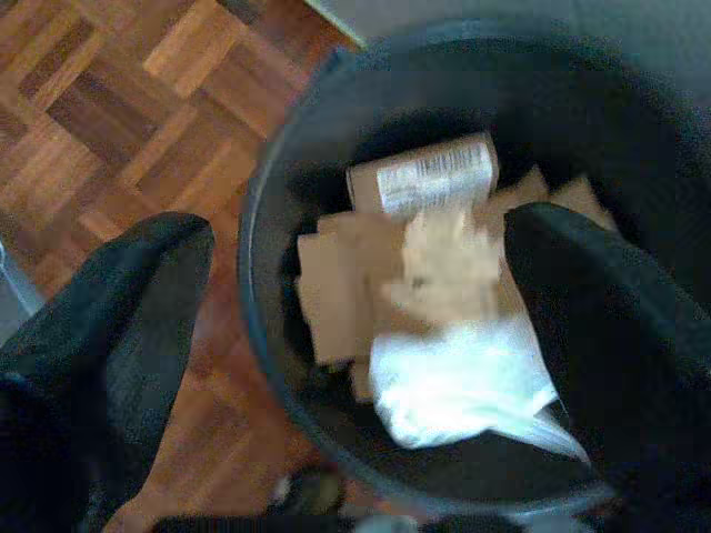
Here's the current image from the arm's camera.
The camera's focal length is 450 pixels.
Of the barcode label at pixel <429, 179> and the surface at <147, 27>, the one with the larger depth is the surface at <147, 27>.
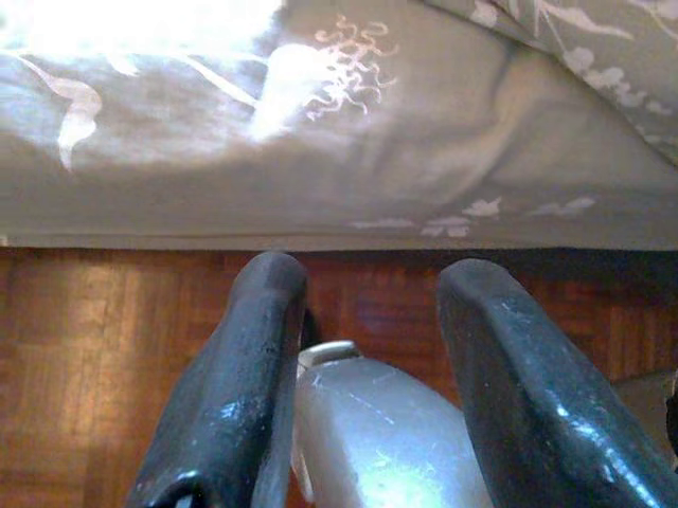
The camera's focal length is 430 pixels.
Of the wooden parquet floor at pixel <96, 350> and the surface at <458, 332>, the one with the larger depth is the wooden parquet floor at pixel <96, 350>.
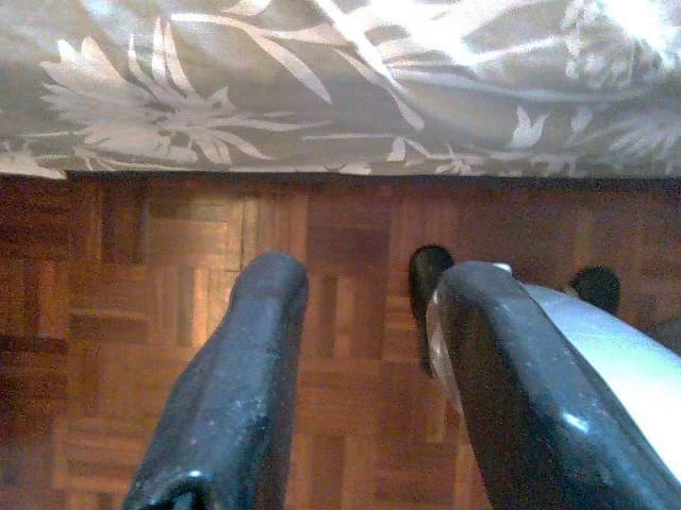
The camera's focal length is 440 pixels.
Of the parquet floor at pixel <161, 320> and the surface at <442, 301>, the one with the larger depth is the parquet floor at pixel <161, 320>.
